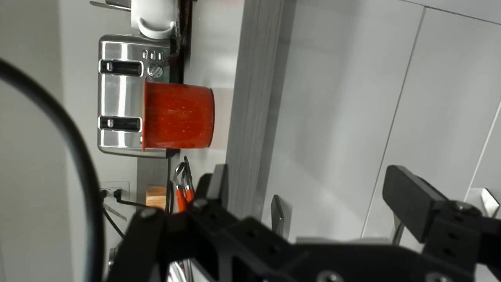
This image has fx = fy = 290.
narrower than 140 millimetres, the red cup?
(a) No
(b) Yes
b
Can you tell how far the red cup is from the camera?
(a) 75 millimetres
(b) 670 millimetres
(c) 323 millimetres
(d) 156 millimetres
c
